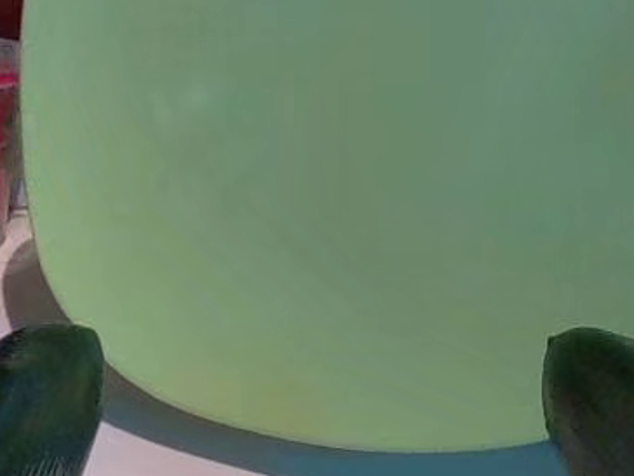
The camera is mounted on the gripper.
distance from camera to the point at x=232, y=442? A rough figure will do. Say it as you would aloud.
Twenty-one centimetres.

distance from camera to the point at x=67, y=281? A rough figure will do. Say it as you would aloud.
Twenty centimetres.

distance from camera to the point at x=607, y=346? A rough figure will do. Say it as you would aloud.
Nine centimetres.

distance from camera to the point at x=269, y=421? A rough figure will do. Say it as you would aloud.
Nineteen centimetres.

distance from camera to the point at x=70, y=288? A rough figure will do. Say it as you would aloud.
Twenty centimetres.

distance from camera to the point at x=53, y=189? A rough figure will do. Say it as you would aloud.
Twenty centimetres.

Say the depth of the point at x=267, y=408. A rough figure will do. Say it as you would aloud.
Nineteen centimetres.

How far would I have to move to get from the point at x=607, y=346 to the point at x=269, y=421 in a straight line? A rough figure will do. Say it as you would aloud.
Eleven centimetres.

